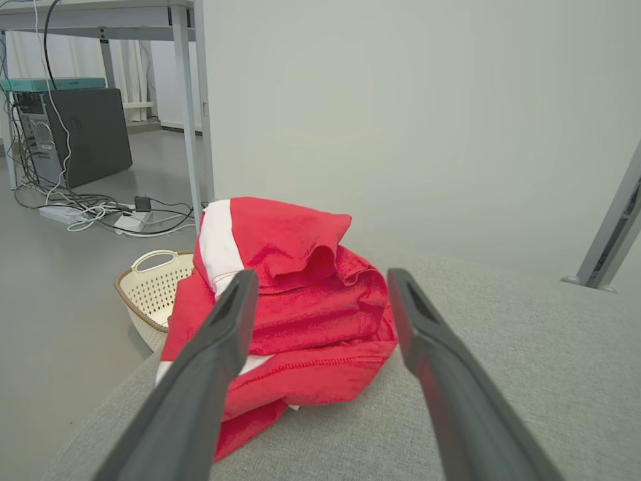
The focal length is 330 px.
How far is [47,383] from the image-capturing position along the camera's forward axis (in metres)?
0.684

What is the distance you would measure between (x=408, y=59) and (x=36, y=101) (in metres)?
1.712

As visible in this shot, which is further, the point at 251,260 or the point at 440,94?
the point at 440,94

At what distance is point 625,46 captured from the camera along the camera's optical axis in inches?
21.54

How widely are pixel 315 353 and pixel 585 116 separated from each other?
71.5cm

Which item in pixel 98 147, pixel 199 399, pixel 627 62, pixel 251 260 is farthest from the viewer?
pixel 98 147

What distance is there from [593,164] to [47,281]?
147.4cm

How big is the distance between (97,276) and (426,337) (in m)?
1.225

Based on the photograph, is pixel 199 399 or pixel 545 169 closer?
pixel 199 399

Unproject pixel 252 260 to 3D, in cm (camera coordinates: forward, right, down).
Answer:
(26.5, -5.4, 1.6)

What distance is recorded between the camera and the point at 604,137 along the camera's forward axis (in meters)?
0.607

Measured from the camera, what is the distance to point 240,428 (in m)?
0.214

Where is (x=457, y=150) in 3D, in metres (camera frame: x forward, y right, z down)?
(0.717, 0.303, -0.198)

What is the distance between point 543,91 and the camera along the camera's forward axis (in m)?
0.620

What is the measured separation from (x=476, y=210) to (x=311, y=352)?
0.653 metres

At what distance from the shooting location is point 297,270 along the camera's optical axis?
249mm

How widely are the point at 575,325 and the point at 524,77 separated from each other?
1.692 feet

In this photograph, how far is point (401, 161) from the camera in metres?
0.771

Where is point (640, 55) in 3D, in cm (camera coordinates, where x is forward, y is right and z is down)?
(54.3, 56.7, -32.9)

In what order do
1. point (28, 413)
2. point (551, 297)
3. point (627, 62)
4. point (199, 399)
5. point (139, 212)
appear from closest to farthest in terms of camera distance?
point (199, 399), point (551, 297), point (627, 62), point (28, 413), point (139, 212)

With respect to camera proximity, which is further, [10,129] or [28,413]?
[10,129]

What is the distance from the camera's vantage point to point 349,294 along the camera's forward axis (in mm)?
251

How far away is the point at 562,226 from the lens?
0.692 metres
